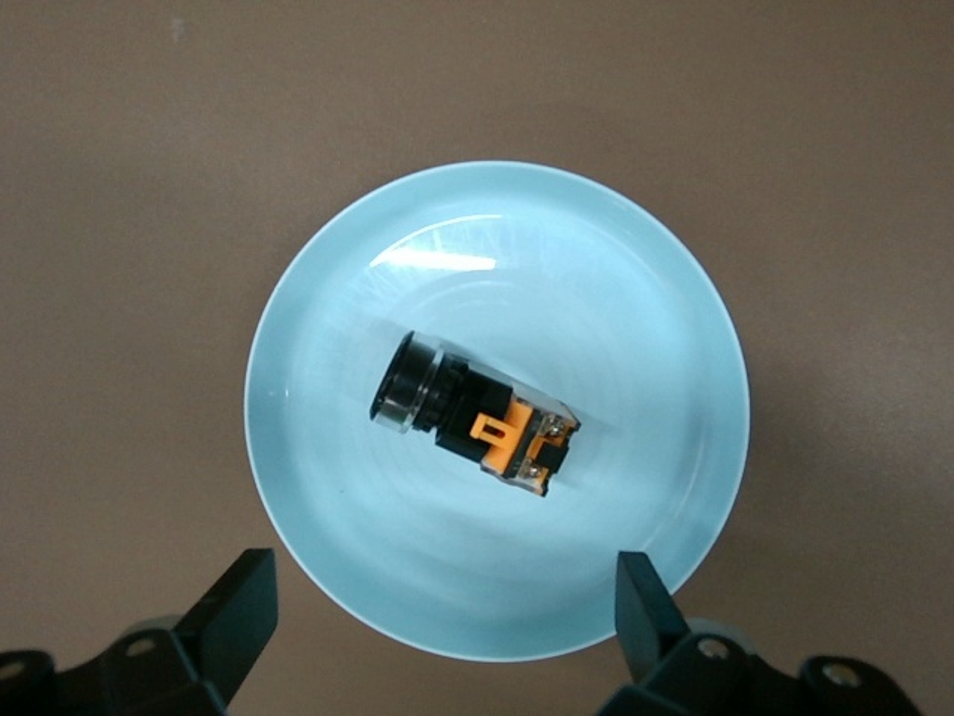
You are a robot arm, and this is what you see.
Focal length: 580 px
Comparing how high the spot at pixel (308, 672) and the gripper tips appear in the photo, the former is lower.
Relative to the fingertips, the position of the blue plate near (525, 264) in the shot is higher.
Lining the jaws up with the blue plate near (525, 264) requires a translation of 2.7 centimeters right and 9.5 centimeters up.
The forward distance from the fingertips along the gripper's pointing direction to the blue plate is 6.3 centimeters.
